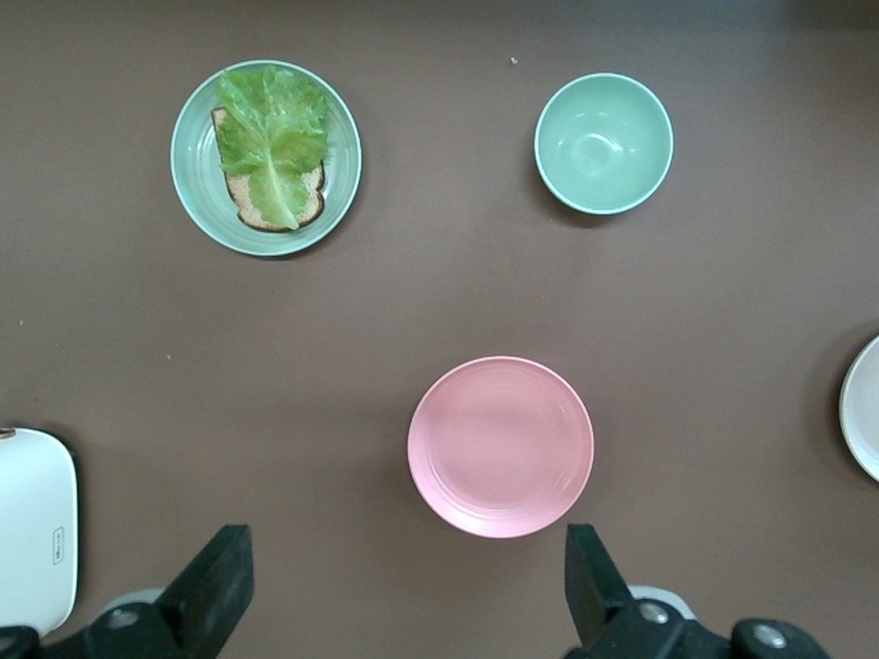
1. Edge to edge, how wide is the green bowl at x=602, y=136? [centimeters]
roughly 13.7 centimeters
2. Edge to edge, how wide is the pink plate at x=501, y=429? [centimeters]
roughly 19.7 centimeters
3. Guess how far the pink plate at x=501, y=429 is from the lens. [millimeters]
The depth is 589 millimeters.
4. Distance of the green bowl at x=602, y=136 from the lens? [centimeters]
It's 55.4 centimeters away.
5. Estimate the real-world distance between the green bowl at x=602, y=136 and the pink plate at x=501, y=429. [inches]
13.0 inches or so.
